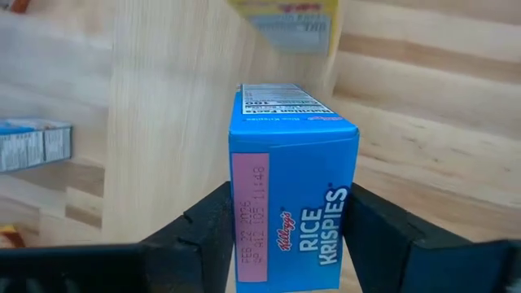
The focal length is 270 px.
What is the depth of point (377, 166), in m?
0.25
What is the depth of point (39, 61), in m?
0.31
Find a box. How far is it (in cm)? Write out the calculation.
Pixel: (294, 142)
Endpoints: (232, 188), (349, 188)
Size in the image = 349 - 232 = 117 px
Physical size ≈ 4.0 cm
Distance from the camera = focal length * physical size / size in the image = 270 * 4.0 / 117 = 9.2 cm
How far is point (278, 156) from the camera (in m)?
0.09
